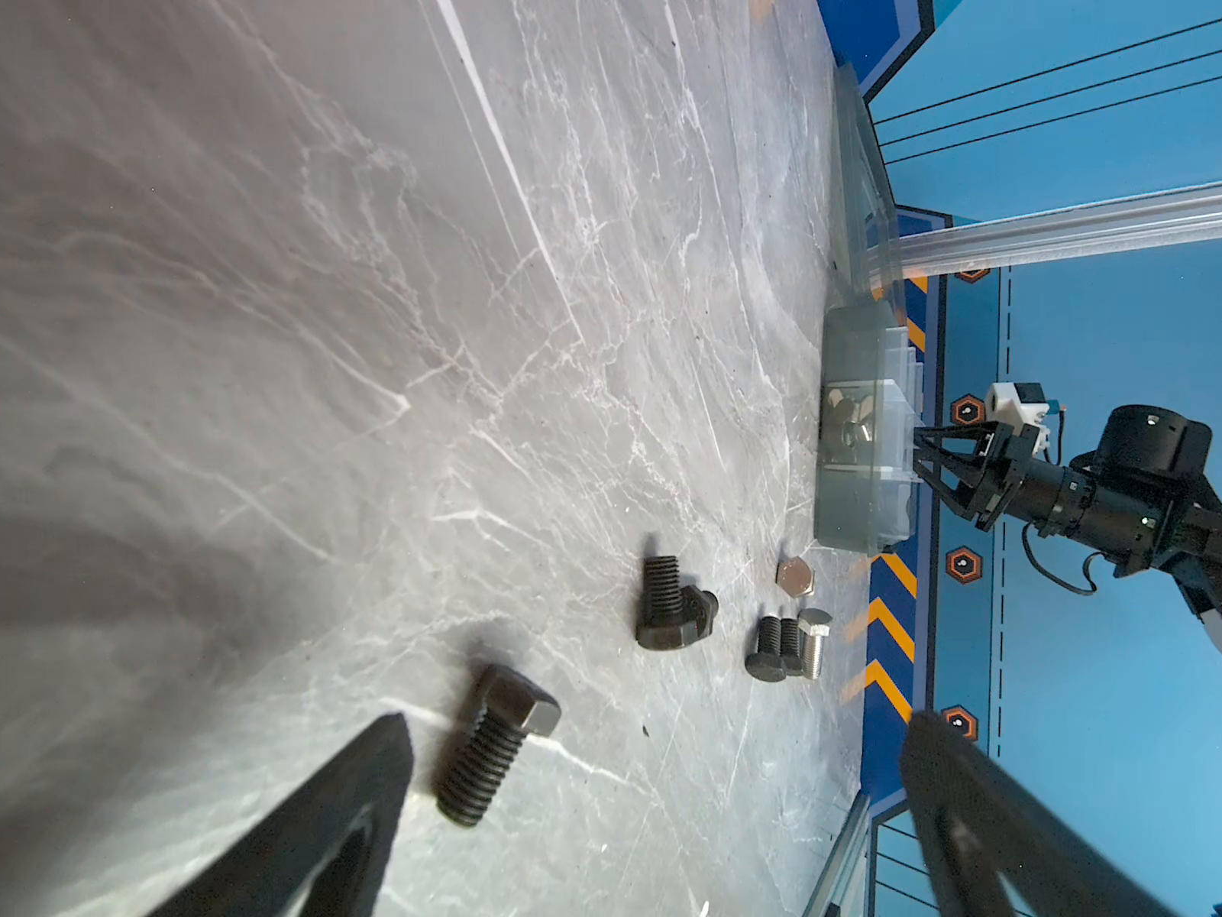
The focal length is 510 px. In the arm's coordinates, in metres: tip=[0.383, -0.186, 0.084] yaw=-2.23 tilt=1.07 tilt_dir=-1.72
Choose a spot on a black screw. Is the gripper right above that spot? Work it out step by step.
Black screw: at (492, 746)
Where the gripper would land: (417, 660)
Offset right in the image ≈ 0.013 m
Offset up in the image ≈ -0.023 m
Image right, in the arm's axes = (cos(yaw), sin(yaw)) = (cos(-2.23), sin(-2.23)) = (-0.612, -0.790)
Image up, in the arm's axes = (-sin(yaw), cos(yaw)) = (0.790, -0.612)
Move = offset right × image right + offset up × image up = 0.013 × (-0.612, -0.790) + (-0.023) × (0.790, -0.612) = (-0.026, 0.004) m
New position = tip + move = (0.383, -0.186) + (-0.026, 0.004) = (0.357, -0.182) m
Length of the move = √((-0.026)² + 0.004²) = 0.026 m
Lined up (within 0.02 m)? 0.026 ≥ 0.02, so no
